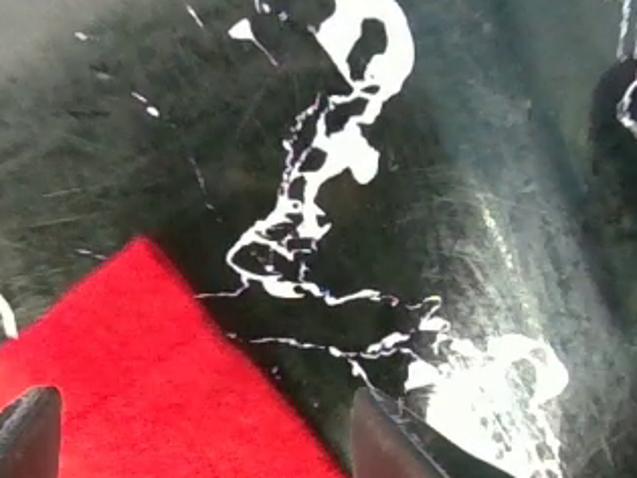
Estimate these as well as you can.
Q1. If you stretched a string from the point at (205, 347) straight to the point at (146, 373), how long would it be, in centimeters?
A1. 1.3

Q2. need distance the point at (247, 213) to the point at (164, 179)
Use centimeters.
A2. 1.7

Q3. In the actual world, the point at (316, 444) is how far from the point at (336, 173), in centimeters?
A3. 5.5

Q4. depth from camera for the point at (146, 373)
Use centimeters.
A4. 15.7

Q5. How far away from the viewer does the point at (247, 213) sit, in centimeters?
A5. 15.4

